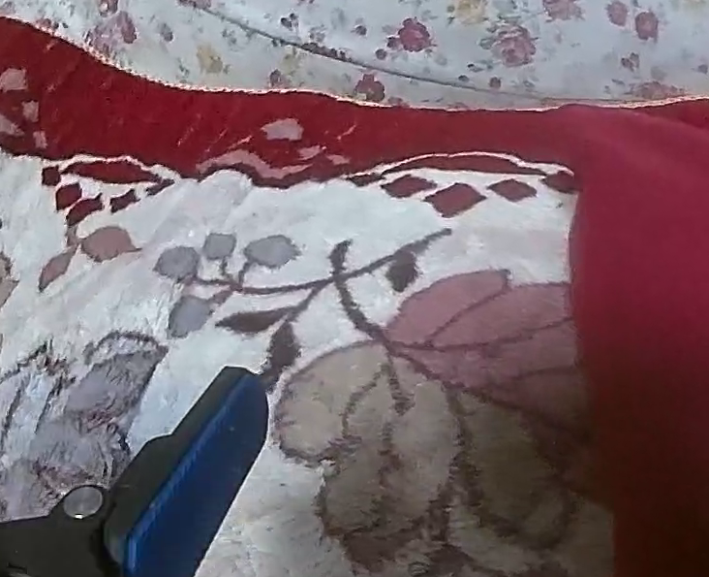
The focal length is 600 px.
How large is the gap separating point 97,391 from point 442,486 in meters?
0.14

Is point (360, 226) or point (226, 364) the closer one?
point (226, 364)

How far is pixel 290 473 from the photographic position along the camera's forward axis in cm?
19.9

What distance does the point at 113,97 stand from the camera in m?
0.44

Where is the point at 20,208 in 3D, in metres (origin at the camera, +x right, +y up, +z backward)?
(-0.244, 0.045, -0.378)

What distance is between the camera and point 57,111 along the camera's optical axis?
418 millimetres

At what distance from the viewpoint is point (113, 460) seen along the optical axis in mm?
213

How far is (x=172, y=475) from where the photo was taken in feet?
0.29

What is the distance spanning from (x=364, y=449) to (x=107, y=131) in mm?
346

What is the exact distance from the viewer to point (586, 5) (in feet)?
1.19

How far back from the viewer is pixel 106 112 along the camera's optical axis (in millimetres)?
435

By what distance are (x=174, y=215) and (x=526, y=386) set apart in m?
0.21

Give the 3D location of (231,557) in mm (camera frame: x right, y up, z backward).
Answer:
(-45, -89, -182)

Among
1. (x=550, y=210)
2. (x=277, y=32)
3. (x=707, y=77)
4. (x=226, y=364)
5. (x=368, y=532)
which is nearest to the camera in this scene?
(x=368, y=532)

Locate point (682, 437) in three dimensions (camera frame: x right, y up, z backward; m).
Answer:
(0.079, -0.040, -0.130)

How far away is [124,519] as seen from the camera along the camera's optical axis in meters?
0.08

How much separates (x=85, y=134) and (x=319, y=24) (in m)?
0.20

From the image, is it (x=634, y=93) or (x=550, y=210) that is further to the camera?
(x=634, y=93)

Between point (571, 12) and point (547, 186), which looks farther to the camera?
point (571, 12)

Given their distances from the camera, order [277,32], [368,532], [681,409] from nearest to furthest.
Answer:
[681,409] → [368,532] → [277,32]

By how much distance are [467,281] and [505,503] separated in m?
0.11

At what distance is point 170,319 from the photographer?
0.27m

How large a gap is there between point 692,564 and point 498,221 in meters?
0.20
